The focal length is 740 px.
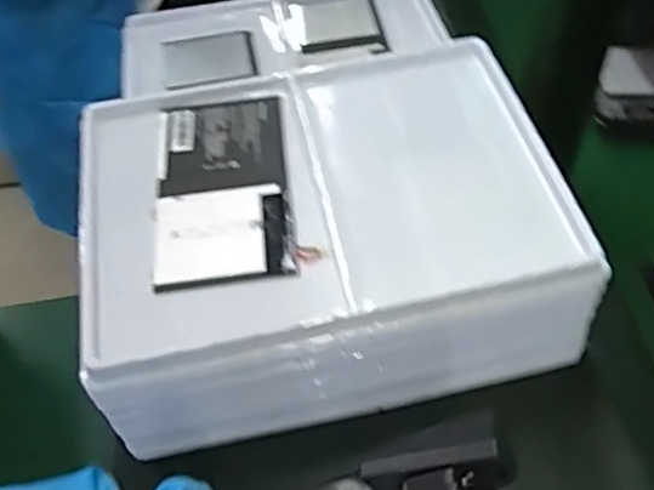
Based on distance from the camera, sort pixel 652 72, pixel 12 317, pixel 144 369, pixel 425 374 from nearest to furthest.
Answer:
pixel 144 369 < pixel 425 374 < pixel 652 72 < pixel 12 317

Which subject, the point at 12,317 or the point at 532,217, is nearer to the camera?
the point at 532,217

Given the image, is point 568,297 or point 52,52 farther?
point 52,52

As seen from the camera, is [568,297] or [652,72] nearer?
[568,297]

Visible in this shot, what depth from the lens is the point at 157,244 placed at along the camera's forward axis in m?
0.495

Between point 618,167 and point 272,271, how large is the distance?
383 millimetres

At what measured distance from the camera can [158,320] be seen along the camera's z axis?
45.6cm

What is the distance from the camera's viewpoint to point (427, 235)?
1.900 ft

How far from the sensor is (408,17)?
824 millimetres

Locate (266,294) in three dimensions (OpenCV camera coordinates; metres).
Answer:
(-0.037, 0.030, 0.459)

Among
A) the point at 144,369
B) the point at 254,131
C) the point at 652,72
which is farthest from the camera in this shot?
the point at 652,72

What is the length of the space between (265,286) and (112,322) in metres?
0.094

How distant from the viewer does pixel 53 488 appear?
1.211 ft

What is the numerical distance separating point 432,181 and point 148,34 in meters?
0.389

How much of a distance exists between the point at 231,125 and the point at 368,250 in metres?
0.142

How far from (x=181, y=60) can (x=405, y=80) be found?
0.303m

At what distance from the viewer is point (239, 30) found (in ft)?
2.563

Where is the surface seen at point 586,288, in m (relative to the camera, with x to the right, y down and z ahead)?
(0.163, 0.027, 0.459)

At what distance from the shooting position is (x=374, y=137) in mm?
575

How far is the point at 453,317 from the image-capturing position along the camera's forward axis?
455 mm

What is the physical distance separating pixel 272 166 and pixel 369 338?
14.8 cm

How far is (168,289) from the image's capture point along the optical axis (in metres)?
0.472

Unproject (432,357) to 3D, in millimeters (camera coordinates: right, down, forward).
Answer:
(69, 74, 483)
